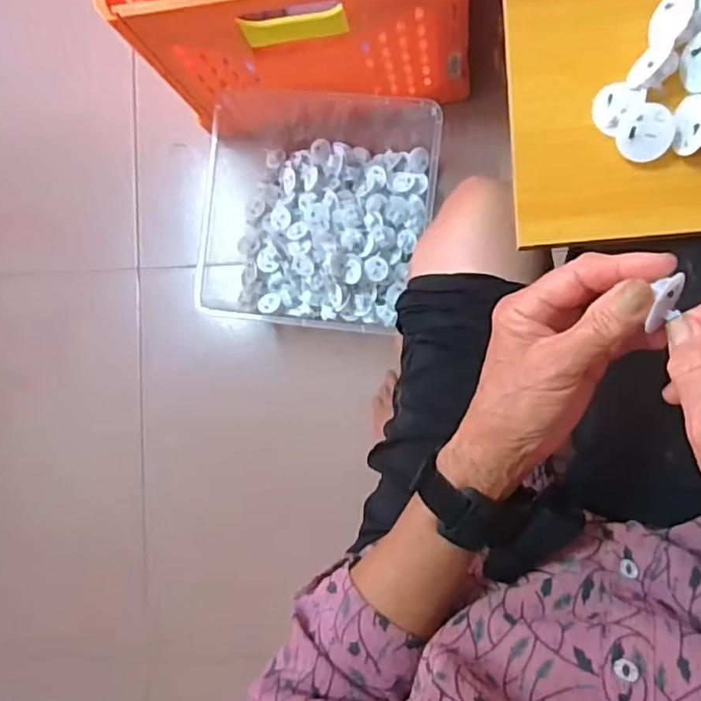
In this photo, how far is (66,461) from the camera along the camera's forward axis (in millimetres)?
1421

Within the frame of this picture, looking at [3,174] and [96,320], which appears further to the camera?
[96,320]

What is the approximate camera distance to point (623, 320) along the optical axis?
0.955 ft

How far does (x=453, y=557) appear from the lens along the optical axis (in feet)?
1.150

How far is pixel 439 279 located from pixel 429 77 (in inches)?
18.29

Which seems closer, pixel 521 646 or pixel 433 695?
pixel 433 695

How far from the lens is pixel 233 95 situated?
2.806 ft

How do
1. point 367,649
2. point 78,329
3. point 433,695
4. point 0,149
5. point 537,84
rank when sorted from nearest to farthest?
point 433,695 < point 367,649 < point 537,84 < point 0,149 < point 78,329

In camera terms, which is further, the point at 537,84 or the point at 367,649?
the point at 537,84

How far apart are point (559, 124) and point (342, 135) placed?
1.908 ft

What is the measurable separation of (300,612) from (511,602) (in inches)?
5.55

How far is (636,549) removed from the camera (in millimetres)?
370

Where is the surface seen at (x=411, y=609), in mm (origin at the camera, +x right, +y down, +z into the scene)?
(38, 157, 352)

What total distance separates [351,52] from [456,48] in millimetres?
134

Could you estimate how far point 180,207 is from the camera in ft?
3.600

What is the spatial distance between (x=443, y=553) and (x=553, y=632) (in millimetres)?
75

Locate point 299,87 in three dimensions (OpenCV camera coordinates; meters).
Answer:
(-0.064, -0.353, 0.852)

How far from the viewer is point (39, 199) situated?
1.268 m

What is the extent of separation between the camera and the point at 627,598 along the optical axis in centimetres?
33.7

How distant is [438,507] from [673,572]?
16.2cm

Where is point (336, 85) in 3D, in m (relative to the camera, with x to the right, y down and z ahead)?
(-0.015, -0.359, 0.855)

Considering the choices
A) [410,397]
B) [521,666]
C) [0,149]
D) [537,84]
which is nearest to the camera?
[521,666]

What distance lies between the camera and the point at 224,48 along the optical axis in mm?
764
